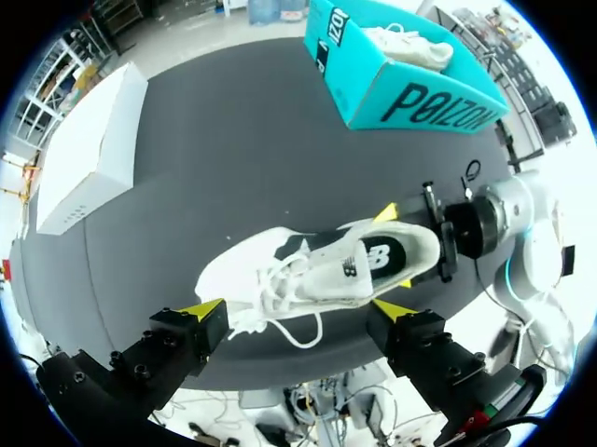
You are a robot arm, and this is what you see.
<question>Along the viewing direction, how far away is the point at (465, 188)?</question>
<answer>It's roughly 0.308 m from the lens.</answer>
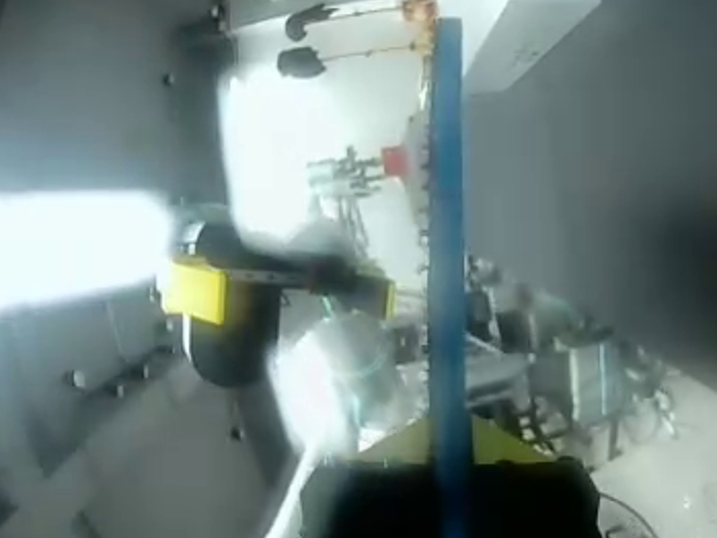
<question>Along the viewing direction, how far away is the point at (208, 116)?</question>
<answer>It's roughly 4.681 m from the lens.</answer>
